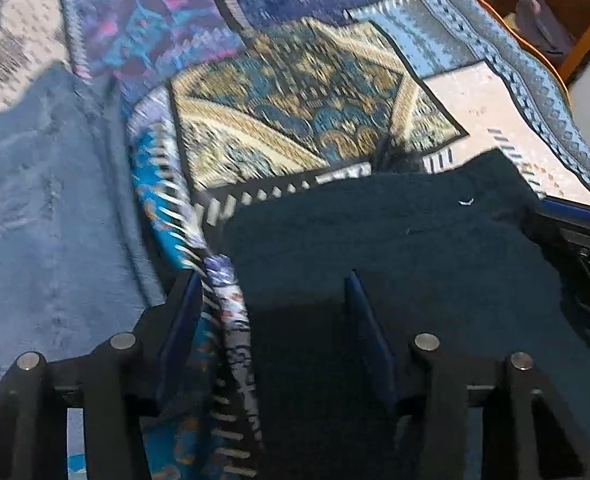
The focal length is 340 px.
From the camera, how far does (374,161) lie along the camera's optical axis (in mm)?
230

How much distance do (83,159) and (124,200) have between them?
0.039 metres

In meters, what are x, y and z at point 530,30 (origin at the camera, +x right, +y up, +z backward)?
(1.252, 0.996, -1.153)

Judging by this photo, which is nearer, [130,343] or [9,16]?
[130,343]

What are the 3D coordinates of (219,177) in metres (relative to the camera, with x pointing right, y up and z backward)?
(-0.046, 0.037, -0.198)

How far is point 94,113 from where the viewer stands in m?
0.195

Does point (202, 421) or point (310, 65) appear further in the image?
point (310, 65)

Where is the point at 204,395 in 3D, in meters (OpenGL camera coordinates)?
(-0.040, -0.074, -0.141)

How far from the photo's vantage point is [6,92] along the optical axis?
0.244m

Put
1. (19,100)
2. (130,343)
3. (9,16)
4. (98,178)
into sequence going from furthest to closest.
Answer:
1. (9,16)
2. (19,100)
3. (98,178)
4. (130,343)

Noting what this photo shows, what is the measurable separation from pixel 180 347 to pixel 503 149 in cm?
29.2

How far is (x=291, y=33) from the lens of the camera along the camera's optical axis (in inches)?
10.26

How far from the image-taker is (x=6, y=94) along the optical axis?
24.3 cm

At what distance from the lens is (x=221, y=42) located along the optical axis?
0.819 ft

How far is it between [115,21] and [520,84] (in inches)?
18.94

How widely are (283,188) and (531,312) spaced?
16.1 cm

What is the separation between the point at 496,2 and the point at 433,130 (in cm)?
213.7

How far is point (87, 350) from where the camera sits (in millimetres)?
134

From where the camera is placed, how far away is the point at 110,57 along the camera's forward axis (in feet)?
0.954

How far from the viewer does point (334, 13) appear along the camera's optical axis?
321mm

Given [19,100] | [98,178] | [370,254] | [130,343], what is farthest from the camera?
[19,100]

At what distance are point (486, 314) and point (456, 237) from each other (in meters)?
0.039

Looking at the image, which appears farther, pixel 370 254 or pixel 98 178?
pixel 98 178
